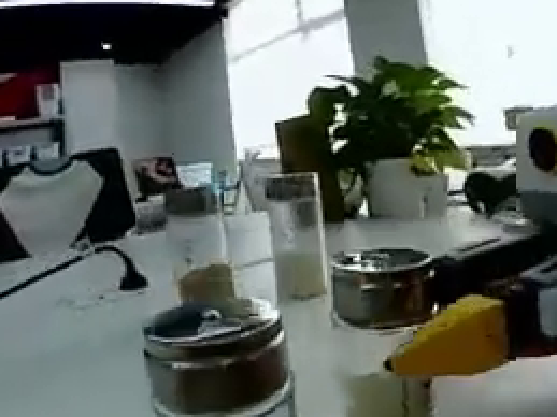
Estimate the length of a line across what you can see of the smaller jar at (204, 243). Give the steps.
Real size ≈ 4.9 cm
Endpoints: (171, 250), (226, 240)
Apparent size = √((226 - 171)² + (250 - 240)²) = 56 px
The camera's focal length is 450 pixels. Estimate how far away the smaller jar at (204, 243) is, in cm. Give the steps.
Distance from the camera = focal length · real size / apparent size = 450 · 4.9 / 56 = 39.4 cm
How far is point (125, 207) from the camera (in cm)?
116.9
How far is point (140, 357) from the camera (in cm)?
33.4
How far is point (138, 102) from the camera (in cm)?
520.4
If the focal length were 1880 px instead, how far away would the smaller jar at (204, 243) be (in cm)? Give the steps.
Distance from the camera = focal length · real size / apparent size = 1880 · 4.9 / 56 = 164.5 cm
